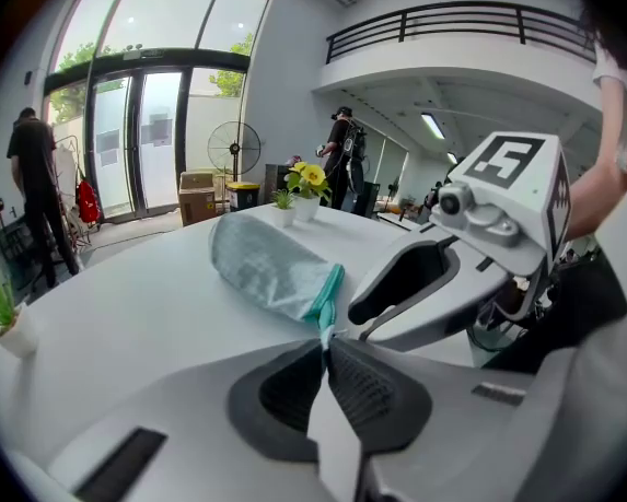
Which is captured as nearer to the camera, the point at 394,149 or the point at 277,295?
the point at 277,295

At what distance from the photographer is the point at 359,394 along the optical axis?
6.3 cm

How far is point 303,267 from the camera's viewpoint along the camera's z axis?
22.0 centimetres

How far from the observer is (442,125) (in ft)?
7.936

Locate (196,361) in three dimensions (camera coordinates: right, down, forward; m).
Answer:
(-0.108, 0.099, 0.115)

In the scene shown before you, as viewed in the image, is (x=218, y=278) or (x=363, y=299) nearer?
(x=363, y=299)

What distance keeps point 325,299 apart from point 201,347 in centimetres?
13.6

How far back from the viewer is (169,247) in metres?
0.260

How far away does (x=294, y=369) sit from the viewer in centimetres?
7.2

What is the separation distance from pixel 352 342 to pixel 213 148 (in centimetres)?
300.5

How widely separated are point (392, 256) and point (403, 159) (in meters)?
5.844

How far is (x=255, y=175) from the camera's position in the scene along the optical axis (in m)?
2.623

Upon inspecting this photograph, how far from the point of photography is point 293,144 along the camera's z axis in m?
2.707

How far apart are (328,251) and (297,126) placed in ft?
10.421

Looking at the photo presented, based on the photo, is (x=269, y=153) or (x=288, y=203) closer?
(x=288, y=203)

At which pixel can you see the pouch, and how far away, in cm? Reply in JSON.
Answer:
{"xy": [267, 264], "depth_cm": 19.6}

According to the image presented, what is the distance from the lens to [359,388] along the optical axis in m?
0.064

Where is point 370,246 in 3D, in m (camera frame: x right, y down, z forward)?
(0.134, -0.011, 0.375)
